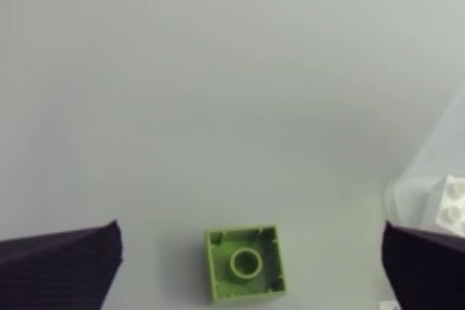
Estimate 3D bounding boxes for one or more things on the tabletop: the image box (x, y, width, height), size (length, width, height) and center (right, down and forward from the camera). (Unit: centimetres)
green toy block: [205, 227, 81, 76], [3.1, 3.0, 2.6], [0.4, 4.9, 18.1] cm

